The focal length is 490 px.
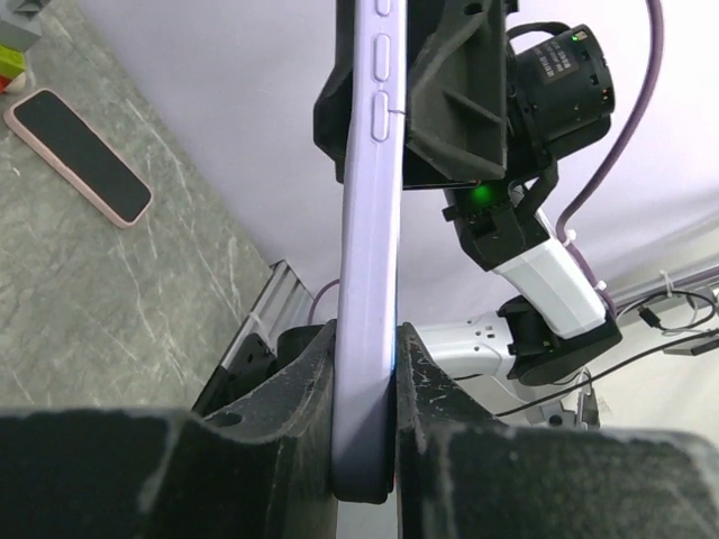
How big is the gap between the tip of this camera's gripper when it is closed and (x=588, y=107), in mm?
211

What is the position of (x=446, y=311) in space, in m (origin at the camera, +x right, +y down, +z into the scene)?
(0.152, 0.073, 0.835)

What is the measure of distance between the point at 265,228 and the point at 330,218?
0.354 feet

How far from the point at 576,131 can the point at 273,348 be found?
513 mm

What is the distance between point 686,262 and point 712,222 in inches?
3.05

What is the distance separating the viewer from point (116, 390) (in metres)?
0.462

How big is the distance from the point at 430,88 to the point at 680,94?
70.4cm

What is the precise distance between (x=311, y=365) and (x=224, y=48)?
67.0 centimetres

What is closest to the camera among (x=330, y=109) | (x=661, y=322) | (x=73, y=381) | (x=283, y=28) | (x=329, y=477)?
(x=329, y=477)

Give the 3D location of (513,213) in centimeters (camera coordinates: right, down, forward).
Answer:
(10.9, -3.9, 33.5)

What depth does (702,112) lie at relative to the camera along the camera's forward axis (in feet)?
2.228

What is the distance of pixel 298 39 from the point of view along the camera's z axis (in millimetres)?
649

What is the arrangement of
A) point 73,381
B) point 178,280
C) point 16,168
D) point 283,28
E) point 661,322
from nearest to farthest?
point 73,381 → point 16,168 → point 178,280 → point 283,28 → point 661,322

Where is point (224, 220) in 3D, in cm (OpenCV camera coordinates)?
(-19.7, -7.2, 72.8)

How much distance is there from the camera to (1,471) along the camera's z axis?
3.4cm

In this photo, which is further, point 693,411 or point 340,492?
point 693,411

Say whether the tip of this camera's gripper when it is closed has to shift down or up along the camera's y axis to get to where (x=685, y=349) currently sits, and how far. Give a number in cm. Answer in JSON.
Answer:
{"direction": "down", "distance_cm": 8.9}

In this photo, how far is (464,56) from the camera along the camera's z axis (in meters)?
0.195

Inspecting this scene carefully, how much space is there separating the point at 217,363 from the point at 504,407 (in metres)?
0.515

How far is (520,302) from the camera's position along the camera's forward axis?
21.13 inches

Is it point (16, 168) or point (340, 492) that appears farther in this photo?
point (16, 168)

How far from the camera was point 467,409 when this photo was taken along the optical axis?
0.265ft

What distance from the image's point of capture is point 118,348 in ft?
1.580

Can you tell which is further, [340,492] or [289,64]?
[289,64]

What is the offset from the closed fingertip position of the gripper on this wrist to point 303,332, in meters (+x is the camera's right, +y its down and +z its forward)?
(-0.064, 0.051, 0.386)

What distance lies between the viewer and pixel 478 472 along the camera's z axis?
0.031m

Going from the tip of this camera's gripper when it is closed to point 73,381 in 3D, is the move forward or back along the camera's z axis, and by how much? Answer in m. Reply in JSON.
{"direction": "forward", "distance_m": 0.280}
